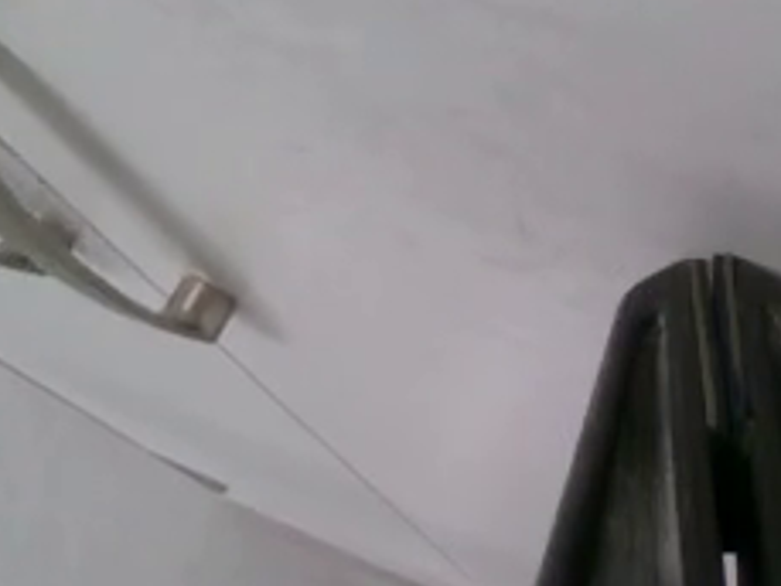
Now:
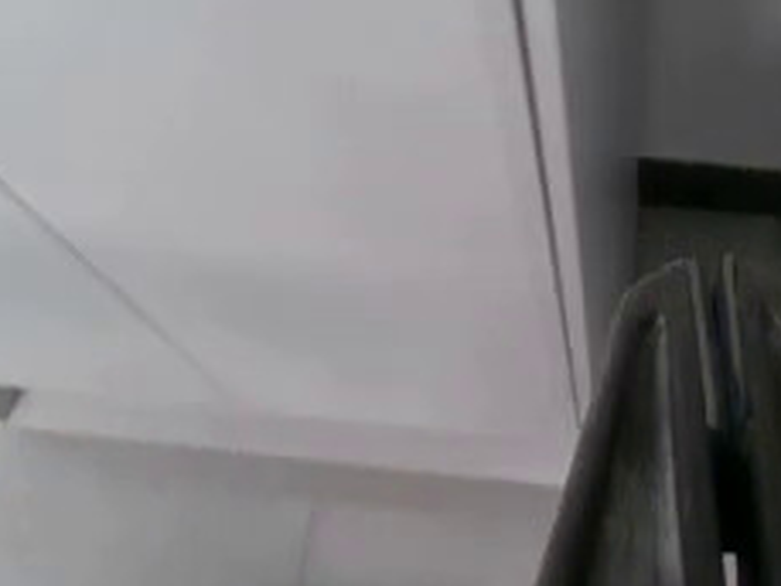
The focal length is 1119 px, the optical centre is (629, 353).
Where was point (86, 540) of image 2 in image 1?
out of view
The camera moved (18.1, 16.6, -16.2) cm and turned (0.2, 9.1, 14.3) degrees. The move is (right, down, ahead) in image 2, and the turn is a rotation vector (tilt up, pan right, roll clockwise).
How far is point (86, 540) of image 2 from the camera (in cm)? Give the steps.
Match in image 1: out of view, so can't triangulate
Depth ≈ 103.6 cm
